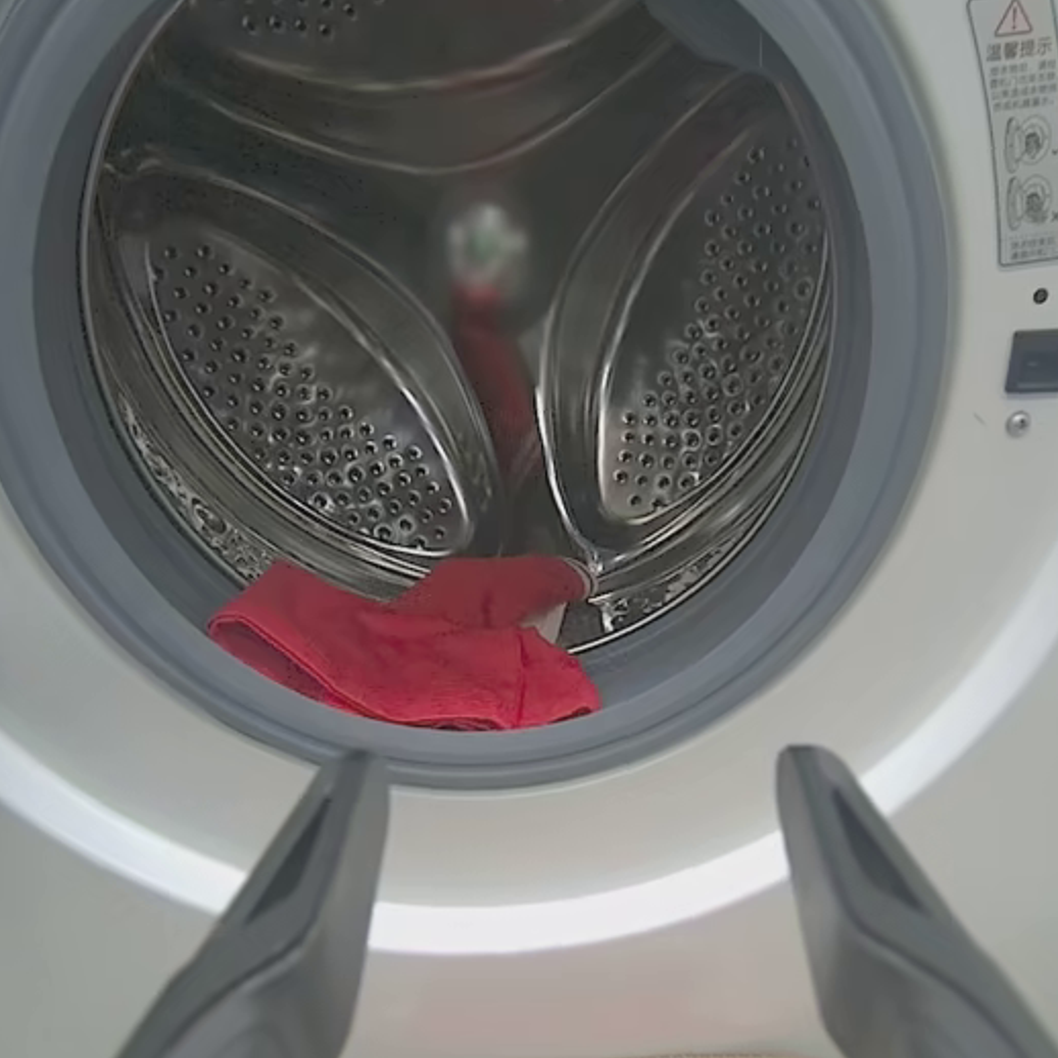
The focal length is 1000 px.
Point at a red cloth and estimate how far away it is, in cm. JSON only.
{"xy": [429, 656], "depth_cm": 40.0}
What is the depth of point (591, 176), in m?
0.568
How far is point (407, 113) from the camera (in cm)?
53.2
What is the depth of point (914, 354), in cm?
32.2
